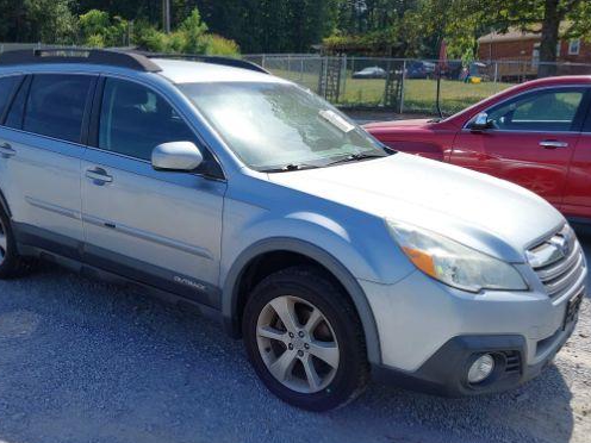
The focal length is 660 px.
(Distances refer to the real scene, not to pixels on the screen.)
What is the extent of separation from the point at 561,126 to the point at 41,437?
5.43 metres

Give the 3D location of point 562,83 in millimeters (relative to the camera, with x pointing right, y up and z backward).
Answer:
(2588, 1330, -6553)

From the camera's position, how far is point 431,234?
313cm

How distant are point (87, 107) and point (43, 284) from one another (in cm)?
160

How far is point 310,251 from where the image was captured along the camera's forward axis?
10.8 ft

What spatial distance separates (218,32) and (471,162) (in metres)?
63.2

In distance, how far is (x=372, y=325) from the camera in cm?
312

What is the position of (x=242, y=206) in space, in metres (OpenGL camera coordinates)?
(-0.29, 0.08, -3.56)

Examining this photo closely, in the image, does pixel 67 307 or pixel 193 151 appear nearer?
pixel 193 151

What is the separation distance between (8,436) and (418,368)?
201cm

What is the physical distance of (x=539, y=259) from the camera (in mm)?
3327

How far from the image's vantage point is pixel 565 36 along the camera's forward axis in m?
26.2

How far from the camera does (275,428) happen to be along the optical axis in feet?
10.9

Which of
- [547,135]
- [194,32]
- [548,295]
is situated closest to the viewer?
[548,295]

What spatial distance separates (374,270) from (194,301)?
126 cm

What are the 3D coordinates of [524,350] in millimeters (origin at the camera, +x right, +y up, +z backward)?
(1076, -608, -3120)

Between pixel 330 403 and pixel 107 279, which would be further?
pixel 107 279

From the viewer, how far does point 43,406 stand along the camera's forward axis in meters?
3.42

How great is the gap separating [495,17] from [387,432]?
77.7ft

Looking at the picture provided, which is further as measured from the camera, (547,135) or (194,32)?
(194,32)

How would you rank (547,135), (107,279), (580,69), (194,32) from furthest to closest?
(194,32) → (580,69) → (547,135) → (107,279)

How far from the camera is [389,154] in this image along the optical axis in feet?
15.1

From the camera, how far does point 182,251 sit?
3856mm
